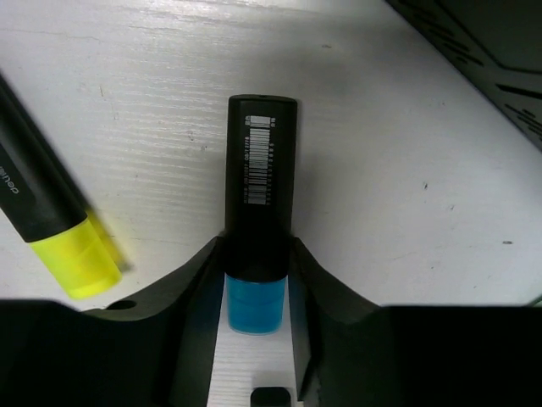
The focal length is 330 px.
Query: Please report the distance between the lens and pixel column 436, row 191.
Result: Approx. 138 mm
Query: Depth to the blue marker @ column 261, row 170, please.
Result: Approx. 120 mm
Query: I'd like the distance from the camera to pixel column 239, row 380.
Result: Approx. 195 mm
Query: How far does the camera sit from pixel column 16, row 199?
Result: Approx. 122 mm
Query: depth of pixel column 213, row 321
Result: Approx. 114 mm
Query: What's the camera depth reading for pixel column 91, row 153?
Result: Approx. 129 mm
Query: Give me the depth of pixel column 284, row 42.
Result: Approx. 112 mm
Query: Say the depth of pixel column 117, row 161.
Result: Approx. 131 mm
